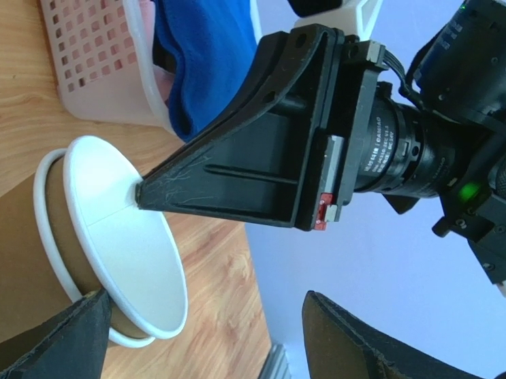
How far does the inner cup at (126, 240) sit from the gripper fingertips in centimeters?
5.7

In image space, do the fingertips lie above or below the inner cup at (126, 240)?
below

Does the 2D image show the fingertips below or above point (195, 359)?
above

